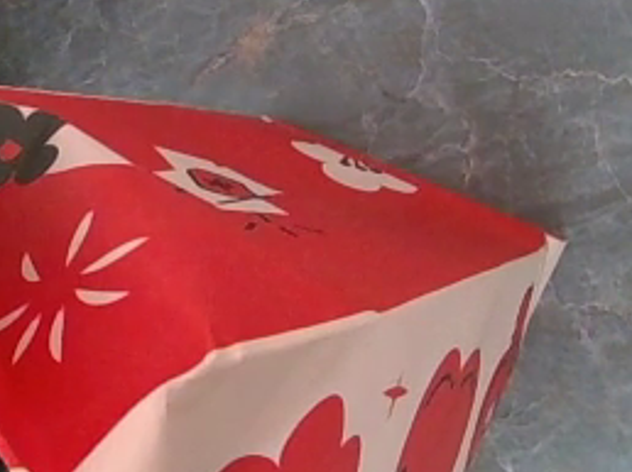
**Question:** Depth comparison between the spot at pixel [300, 8] and the spot at pixel [72, 358]: which is farther? Tell me briefly.
**Answer:** The spot at pixel [300, 8].

**Question:** Measure how far the spot at pixel [300, 8] and the spot at pixel [72, 358] are from each other. Use centimeters. Answer in a sentence.
**Answer:** The distance is about 26.0 centimetres.

**Question:** What distance separates the spot at pixel [121, 375] from the camera in centimeters? Tell me briefly.
**Answer:** Approximately 9.1 centimetres.

